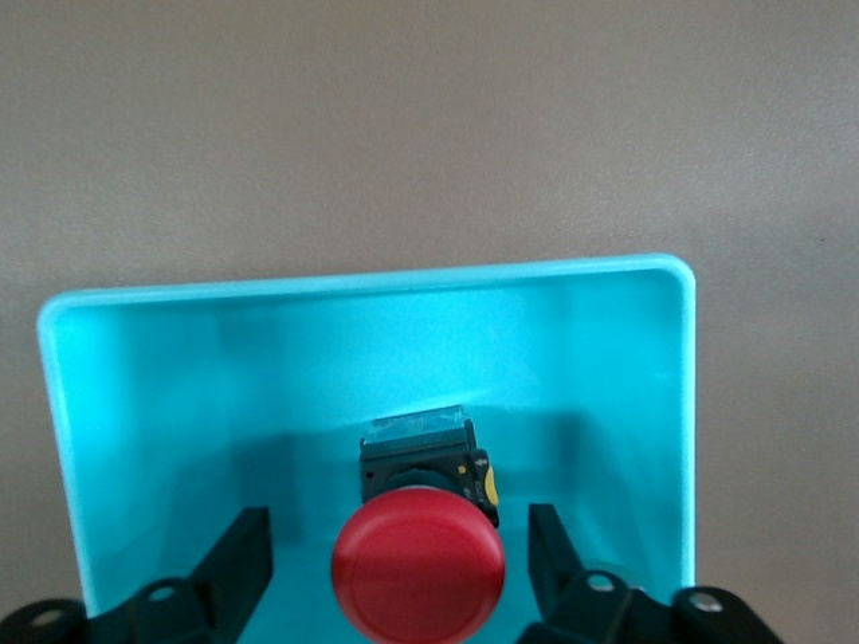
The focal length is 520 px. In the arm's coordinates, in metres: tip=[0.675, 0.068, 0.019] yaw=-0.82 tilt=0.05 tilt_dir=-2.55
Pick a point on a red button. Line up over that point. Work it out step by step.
Red button: at (418, 564)
Going straight down, the gripper lands at: (401, 524)
Gap right in the image ≈ 0.007 m
Gap up in the image ≈ 0.017 m (as if seen from straight overhead; perspective puts the point's pixel below the landing spot)
Image right, in the arm's axes = (cos(yaw), sin(yaw)) = (cos(-0.82), sin(-0.82)) = (0.682, -0.731)
Image up, in the arm's axes = (-sin(yaw), cos(yaw)) = (0.731, 0.682)
Move = gap right · image right + gap up · image up = 0.007 · (0.682, -0.731) + 0.017 · (0.731, 0.682) = (0.017, 0.006) m
Goal = tip + move = (0.675, 0.068) + (0.017, 0.006) = (0.692, 0.074) m
Distance to move = √(0.017² + 0.006²) = 0.018 m
Already lined up (within 0.02 m)? 0.018 < 0.02, so yes
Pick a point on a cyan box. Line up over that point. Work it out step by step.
Cyan box: at (160, 391)
Going straight down, the gripper lands at: (401, 524)
Gap right in the image ≈ -0.067 m
Gap up in the image ≈ 0.047 m
Image right, in the arm's axes = (cos(yaw), sin(yaw)) = (cos(-0.82), sin(-0.82)) = (0.682, -0.731)
Image up, in the arm's axes = (-sin(yaw), cos(yaw)) = (0.731, 0.682)
Move = gap right · image right + gap up · image up = -0.067 · (0.682, -0.731) + 0.047 · (0.731, 0.682) = (-0.011, 0.081) m
Goal = tip + move = (0.675, 0.068) + (-0.011, 0.081) = (0.664, 0.149) m
Distance to move = √((-0.011)² + 0.081²) = 0.082 m
Already lined up (within 0.02 m)? 0.082 ≥ 0.02, so no
